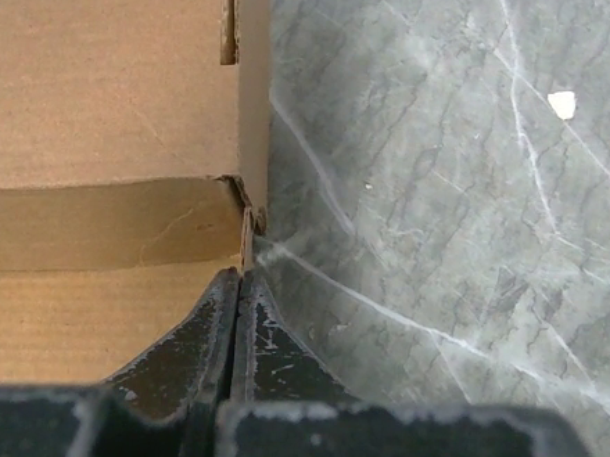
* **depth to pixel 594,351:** 17.7 cm
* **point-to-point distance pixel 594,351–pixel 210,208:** 11.7 cm
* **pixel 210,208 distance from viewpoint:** 15.1 cm
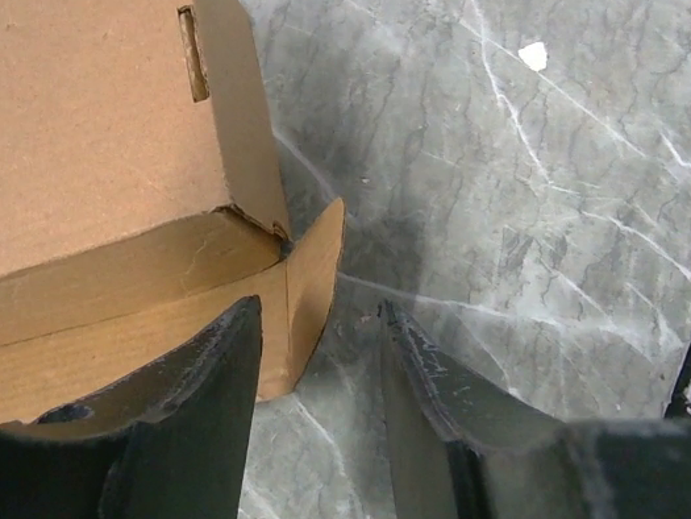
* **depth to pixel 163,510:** 6.9 cm
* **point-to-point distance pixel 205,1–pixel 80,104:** 4.6 cm
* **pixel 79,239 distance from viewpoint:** 14.6 cm
